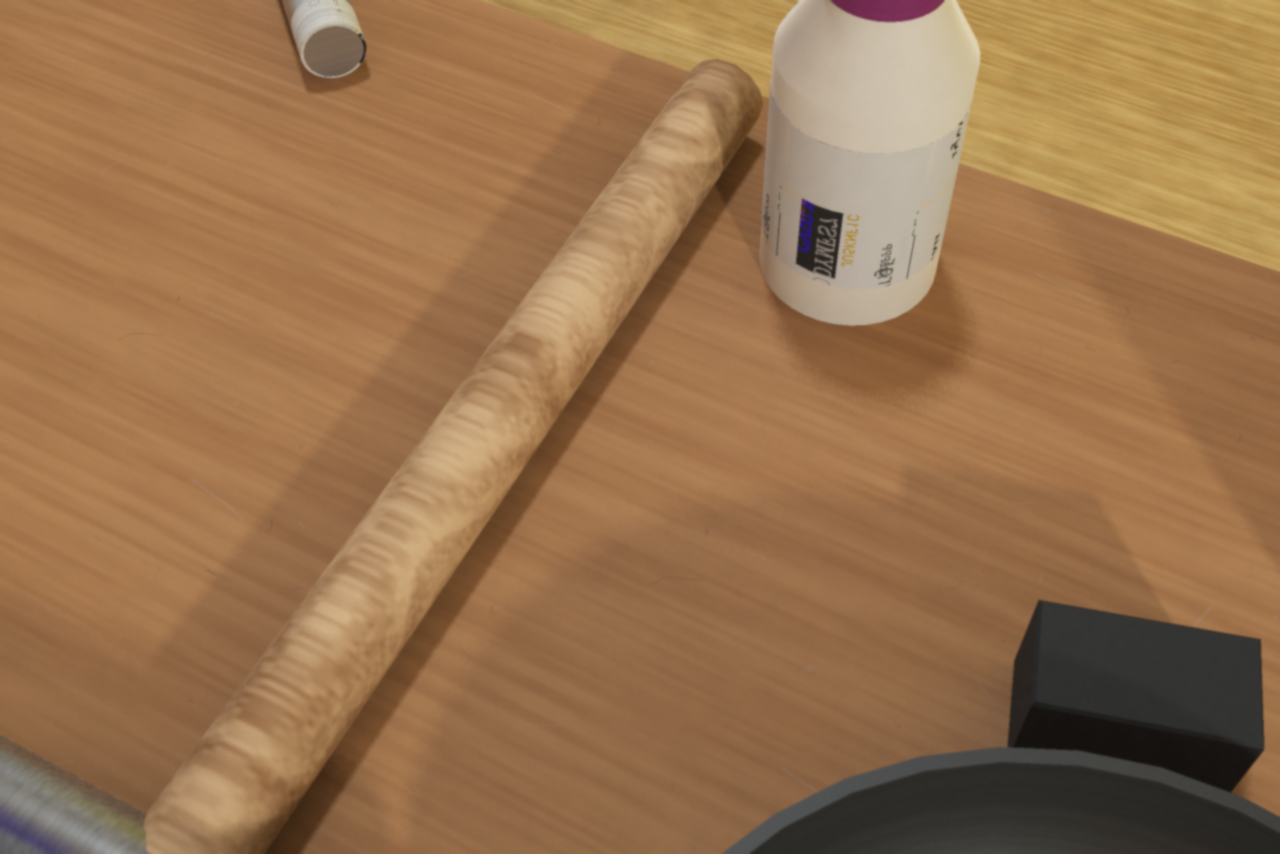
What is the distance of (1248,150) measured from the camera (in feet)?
5.156

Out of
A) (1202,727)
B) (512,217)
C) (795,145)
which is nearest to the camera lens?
(1202,727)

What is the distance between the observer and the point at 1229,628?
0.344m

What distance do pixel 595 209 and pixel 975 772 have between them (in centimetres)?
19.0

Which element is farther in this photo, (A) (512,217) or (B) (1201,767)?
(A) (512,217)

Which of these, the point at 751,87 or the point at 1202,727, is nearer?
the point at 1202,727

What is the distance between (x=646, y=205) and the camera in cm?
39.6

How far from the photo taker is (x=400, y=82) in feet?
1.527

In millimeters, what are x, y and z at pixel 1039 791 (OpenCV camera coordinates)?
(77, 70, 280)

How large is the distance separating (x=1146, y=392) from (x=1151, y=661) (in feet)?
0.336

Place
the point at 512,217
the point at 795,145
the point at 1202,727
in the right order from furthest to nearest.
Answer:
the point at 512,217 > the point at 795,145 > the point at 1202,727

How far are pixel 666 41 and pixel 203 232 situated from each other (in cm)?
134.1

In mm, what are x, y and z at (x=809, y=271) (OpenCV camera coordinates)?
(45, -42, 389)

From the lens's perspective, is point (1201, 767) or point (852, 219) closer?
point (1201, 767)

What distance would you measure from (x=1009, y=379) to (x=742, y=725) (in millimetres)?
125

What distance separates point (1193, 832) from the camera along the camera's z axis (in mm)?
276

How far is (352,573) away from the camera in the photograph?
1.076ft

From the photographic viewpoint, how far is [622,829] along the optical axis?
0.318 metres

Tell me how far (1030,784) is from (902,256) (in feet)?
0.504

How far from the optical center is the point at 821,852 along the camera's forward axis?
278mm

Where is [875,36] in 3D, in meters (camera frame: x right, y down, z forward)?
(0.054, -0.090, 0.334)

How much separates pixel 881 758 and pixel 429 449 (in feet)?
0.418

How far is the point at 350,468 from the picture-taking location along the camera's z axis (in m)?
0.376
